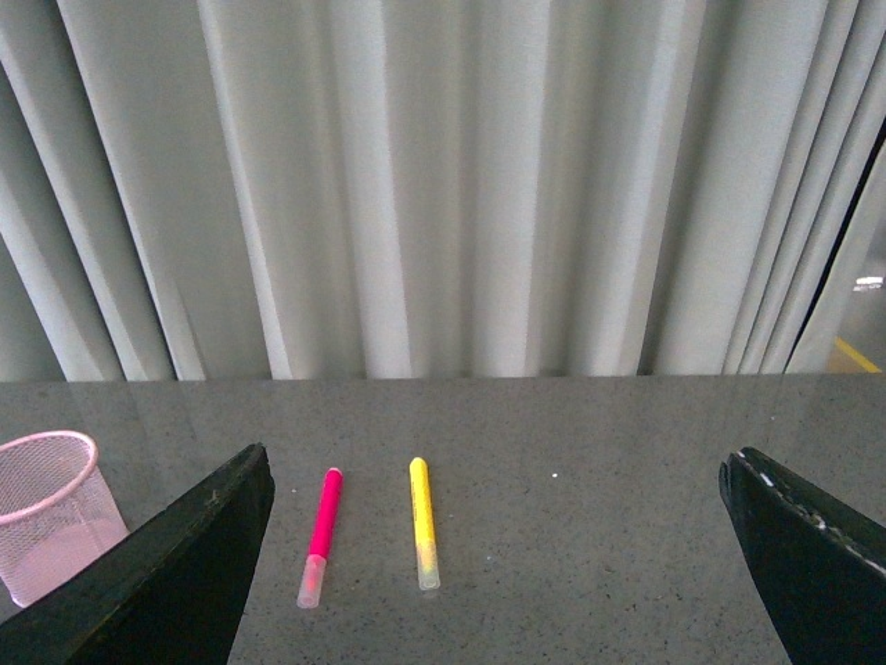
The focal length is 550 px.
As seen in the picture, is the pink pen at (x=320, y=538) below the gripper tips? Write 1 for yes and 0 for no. 1
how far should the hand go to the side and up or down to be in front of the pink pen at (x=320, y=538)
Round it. 11 centimetres to the left / 29 centimetres down
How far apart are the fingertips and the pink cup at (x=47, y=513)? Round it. 38 centimetres
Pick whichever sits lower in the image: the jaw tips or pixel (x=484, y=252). the jaw tips
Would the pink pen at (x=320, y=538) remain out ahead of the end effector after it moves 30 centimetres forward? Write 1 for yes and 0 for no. 0
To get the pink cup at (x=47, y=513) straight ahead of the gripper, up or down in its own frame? down
